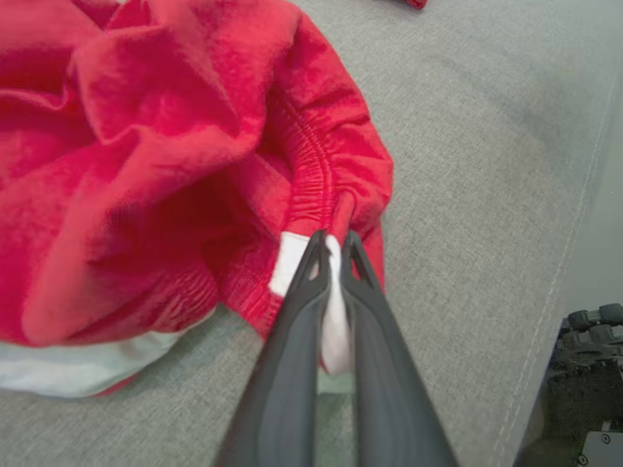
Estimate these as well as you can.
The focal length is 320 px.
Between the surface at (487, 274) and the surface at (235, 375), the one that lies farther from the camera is the surface at (487, 274).
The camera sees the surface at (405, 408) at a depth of 5.7 centimeters.
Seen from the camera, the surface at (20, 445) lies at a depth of 10.6 centimeters.
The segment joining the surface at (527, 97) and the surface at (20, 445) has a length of 33.1 centimeters.
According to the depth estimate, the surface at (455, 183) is 17.4 centimeters from the camera.
